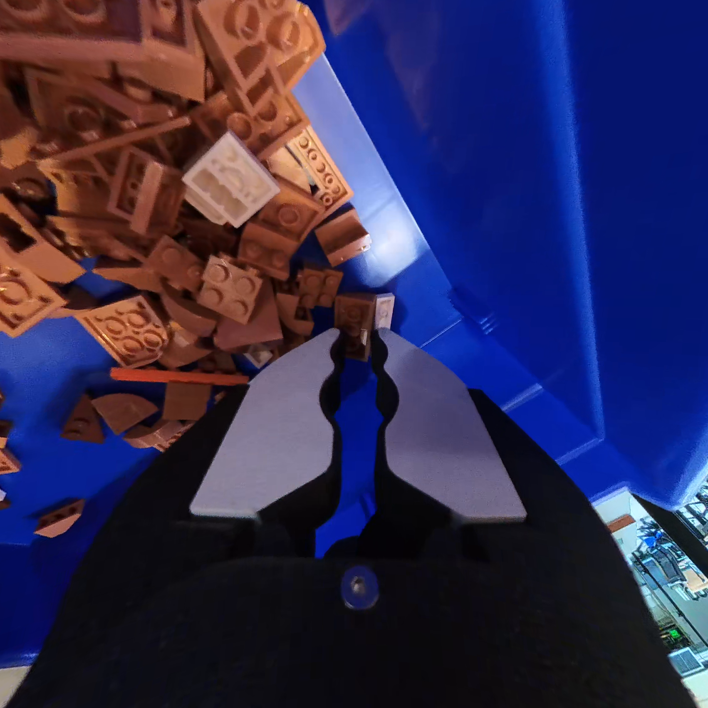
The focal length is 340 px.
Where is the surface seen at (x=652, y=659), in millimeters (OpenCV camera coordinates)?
(42, 43, 47)

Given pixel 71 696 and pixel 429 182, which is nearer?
pixel 71 696

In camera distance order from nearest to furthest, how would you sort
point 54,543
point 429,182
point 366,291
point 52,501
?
point 429,182 < point 366,291 < point 52,501 < point 54,543

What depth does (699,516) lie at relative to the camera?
420.4cm

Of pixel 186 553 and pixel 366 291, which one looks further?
pixel 366 291

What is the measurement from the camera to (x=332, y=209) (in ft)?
0.355

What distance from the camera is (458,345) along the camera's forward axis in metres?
0.159

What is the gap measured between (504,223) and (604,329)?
29 mm

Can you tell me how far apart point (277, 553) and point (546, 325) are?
0.264ft

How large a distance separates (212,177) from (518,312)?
89mm

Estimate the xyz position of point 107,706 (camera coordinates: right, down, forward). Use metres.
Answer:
(-0.029, 0.041, 0.040)

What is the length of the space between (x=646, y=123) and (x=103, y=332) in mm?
140

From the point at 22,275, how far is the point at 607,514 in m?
1.411

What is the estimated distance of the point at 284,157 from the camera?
0.305 ft

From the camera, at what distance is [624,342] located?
62 mm

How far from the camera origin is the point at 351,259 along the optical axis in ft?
0.419

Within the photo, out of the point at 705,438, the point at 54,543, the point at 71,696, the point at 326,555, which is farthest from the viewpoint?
the point at 54,543

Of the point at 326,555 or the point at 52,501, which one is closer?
the point at 326,555

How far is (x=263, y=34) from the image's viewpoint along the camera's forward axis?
0.071 metres

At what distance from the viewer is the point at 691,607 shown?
13.956 ft

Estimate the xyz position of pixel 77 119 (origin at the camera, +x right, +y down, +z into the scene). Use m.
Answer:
(-0.057, -0.049, 0.071)

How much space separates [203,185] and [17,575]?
0.229 metres

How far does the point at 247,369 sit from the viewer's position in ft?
0.489
